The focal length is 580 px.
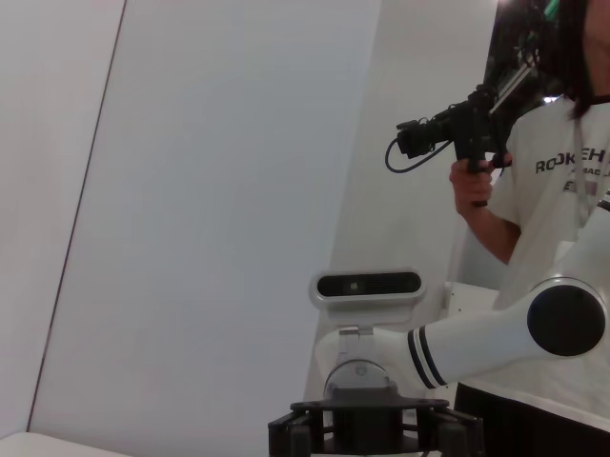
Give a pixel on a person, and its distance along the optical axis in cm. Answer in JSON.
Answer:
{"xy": [544, 189], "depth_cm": 103.9}

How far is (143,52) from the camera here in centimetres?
87.9

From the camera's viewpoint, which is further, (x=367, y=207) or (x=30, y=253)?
(x=367, y=207)

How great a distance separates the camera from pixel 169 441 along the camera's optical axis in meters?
0.838

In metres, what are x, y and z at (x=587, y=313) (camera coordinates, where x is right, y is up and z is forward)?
(0.254, -0.073, 0.515)

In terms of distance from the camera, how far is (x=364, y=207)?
156.3cm

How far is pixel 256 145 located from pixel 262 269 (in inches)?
7.48

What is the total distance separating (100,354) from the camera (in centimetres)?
84.2

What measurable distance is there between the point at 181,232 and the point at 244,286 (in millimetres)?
122

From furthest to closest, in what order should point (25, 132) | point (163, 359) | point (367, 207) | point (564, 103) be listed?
point (367, 207), point (564, 103), point (163, 359), point (25, 132)

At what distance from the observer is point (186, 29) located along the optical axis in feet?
2.915

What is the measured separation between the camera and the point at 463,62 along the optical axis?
61.65 inches

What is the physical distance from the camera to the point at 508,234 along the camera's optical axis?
3.564ft

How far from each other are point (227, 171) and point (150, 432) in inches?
15.53

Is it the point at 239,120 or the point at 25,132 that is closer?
the point at 25,132

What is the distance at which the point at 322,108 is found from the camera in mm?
896

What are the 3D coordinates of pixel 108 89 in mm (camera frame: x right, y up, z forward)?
(-283, 212, 871)

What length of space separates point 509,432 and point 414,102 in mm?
856
